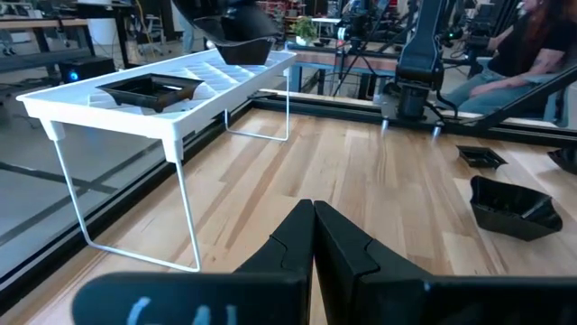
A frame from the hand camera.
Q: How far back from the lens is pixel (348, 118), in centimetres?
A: 68.0
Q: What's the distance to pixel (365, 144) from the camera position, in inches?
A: 22.3
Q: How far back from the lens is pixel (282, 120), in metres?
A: 0.656
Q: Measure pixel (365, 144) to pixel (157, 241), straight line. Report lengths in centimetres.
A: 40.4
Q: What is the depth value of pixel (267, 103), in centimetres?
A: 70.6
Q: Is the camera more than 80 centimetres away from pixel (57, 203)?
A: yes
